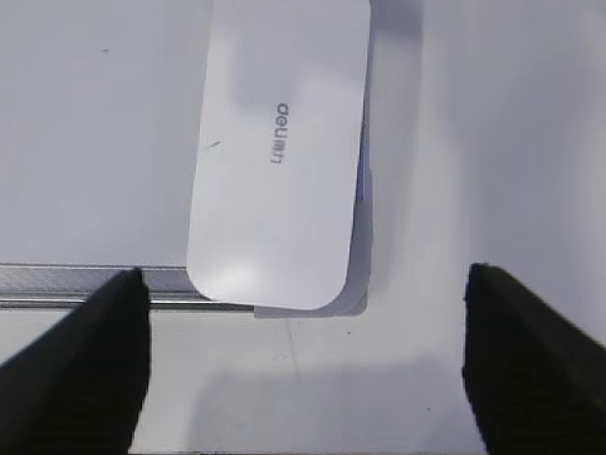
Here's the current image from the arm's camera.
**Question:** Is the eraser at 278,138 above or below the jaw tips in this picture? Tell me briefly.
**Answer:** In the picture, the eraser at 278,138 is above the jaw tips.

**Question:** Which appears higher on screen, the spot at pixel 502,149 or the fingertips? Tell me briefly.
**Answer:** In the photo, the spot at pixel 502,149 appears higher than the fingertips.

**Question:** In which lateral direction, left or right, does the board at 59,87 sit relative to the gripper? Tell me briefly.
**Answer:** To bring the tool in line with the board at 59,87, nudge it left.

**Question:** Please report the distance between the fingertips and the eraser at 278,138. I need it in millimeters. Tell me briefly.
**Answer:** The eraser at 278,138 is located 120 millimetres from the end effector's fingertips.

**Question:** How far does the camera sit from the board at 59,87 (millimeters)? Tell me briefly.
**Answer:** The camera is separated from the board at 59,87 by 262 millimetres.

